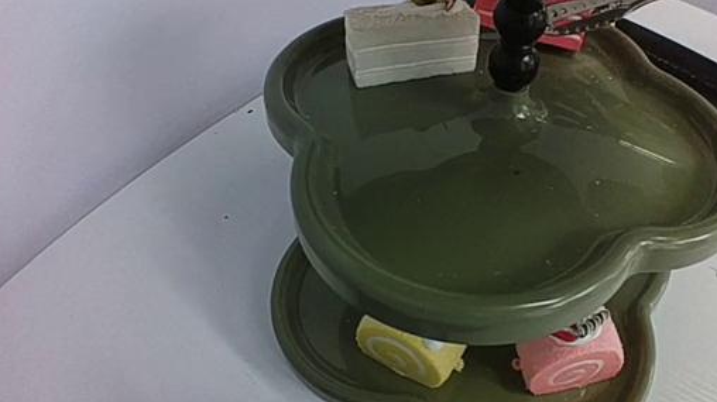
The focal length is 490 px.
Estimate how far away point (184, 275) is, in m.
0.332
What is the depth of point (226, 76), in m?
0.458
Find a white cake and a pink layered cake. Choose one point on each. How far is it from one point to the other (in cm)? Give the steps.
White cake: pixel (404, 41), depth ≈ 23.8 cm
Pink layered cake: pixel (576, 357), depth ≈ 23.6 cm
Difference across the image ≈ 18.6 cm
Depth difference = 23.8 - 23.6 = 0.2 cm
Distance = √(difference across the image² + depth difference²) = √(18.6² + 0.2²) = 18.6 cm
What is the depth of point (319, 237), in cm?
16.4
